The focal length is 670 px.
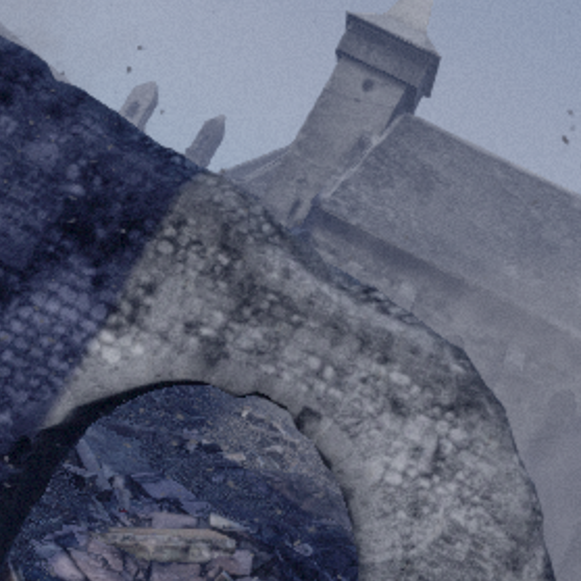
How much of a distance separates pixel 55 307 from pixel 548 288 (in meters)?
21.0

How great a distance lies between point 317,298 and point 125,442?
931 cm

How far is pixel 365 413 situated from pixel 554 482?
785 inches

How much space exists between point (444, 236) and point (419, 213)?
1329 mm

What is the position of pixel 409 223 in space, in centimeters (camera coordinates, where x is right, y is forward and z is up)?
(450, 2418, 254)

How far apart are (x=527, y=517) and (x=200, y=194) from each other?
359cm

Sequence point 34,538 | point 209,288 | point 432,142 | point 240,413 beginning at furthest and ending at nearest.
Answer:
1. point 432,142
2. point 240,413
3. point 34,538
4. point 209,288

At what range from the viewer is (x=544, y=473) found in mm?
22437

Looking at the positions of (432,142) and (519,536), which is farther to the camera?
(432,142)

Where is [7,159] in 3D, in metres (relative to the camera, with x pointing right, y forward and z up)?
(-2.35, 6.03, 1.16)

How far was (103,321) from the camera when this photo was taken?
5.71 m

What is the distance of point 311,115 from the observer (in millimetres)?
27053

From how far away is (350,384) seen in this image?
5.21 metres

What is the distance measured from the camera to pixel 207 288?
5.56 m

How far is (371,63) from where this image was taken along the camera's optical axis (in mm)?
26743

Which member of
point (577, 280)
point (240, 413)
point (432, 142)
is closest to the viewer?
point (240, 413)

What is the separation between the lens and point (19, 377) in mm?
5765

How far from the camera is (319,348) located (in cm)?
531

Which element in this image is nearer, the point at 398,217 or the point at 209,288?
the point at 209,288

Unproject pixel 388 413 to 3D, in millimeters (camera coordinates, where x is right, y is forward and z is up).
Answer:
(777, 5136, -903)

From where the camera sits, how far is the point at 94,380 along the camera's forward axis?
5.65 meters

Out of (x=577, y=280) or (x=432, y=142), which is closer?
(x=577, y=280)

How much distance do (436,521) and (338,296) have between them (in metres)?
1.82
